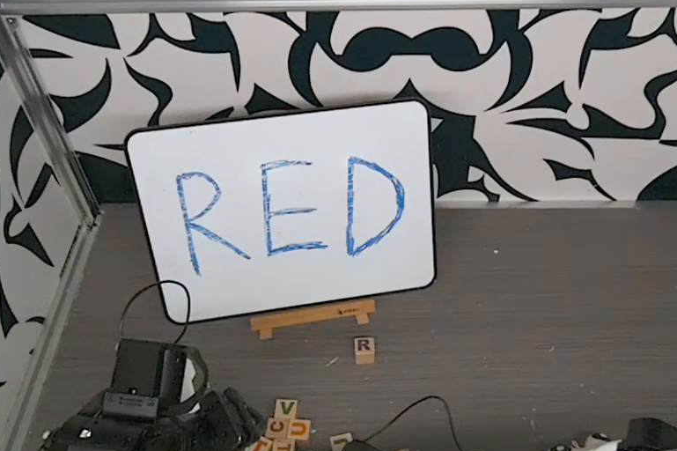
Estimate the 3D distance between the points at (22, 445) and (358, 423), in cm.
49.0
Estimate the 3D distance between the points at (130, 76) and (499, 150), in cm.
63.0
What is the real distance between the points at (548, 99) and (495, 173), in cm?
17.3
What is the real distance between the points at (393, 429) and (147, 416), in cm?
30.8
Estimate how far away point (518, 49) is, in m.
1.03
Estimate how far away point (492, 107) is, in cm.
111.9
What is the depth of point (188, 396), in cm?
67.8
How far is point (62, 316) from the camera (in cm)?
113.1
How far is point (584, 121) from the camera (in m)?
1.14
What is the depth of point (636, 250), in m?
1.21
